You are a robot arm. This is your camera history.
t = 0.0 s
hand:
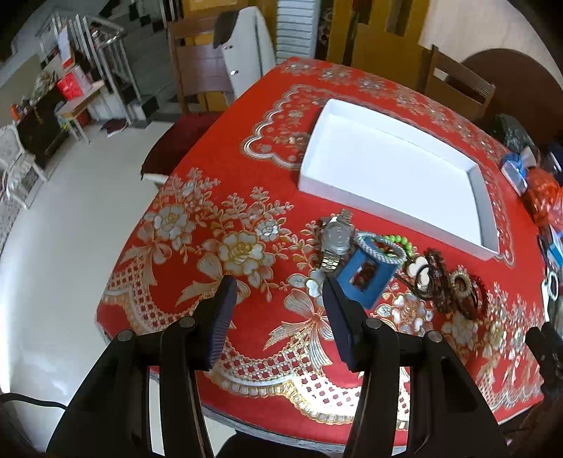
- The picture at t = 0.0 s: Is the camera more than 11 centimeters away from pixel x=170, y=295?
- Yes
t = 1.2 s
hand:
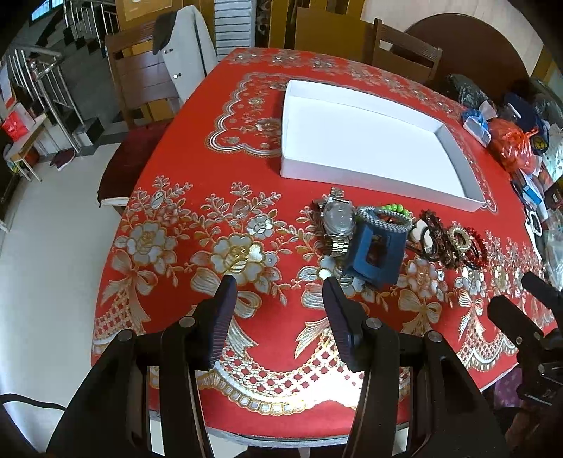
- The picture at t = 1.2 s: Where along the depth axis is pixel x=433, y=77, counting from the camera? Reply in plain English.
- Relative to the camera, pixel x=433, y=77 sits at a depth of 68.3 centimeters.
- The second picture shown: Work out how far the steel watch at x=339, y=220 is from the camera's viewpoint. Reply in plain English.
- Seen from the camera, the steel watch at x=339, y=220 lies at a depth of 20.4 centimeters.
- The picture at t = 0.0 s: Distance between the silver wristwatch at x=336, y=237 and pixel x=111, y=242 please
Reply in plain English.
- A straight line from the silver wristwatch at x=336, y=237 to pixel x=111, y=242 would be 134.7 centimeters long.
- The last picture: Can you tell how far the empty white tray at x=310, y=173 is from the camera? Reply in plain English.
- The camera is separated from the empty white tray at x=310, y=173 by 23.6 centimeters.
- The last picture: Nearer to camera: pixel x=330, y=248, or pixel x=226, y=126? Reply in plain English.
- Of the two, pixel x=330, y=248 and pixel x=226, y=126, the one nearest the camera is pixel x=330, y=248.
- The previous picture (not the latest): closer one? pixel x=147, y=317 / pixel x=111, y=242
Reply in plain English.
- Of pixel x=147, y=317 and pixel x=111, y=242, the lower depth value goes to pixel x=147, y=317.
